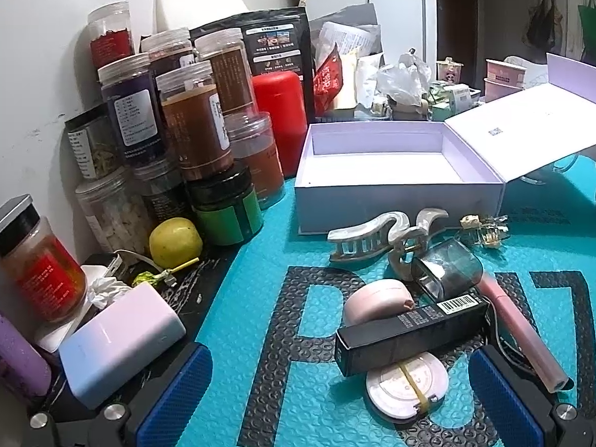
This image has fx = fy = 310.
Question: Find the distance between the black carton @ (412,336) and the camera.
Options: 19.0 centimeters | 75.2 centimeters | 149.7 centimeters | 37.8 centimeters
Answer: 19.0 centimeters

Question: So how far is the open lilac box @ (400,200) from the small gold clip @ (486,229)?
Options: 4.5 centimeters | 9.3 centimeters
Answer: 9.3 centimeters

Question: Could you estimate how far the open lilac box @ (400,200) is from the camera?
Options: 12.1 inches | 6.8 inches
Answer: 12.1 inches

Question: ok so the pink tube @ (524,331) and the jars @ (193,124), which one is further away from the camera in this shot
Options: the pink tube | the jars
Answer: the jars

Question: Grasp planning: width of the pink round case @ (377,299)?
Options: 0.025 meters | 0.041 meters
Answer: 0.025 meters

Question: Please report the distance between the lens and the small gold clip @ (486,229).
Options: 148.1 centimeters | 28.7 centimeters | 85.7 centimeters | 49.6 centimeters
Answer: 28.7 centimeters

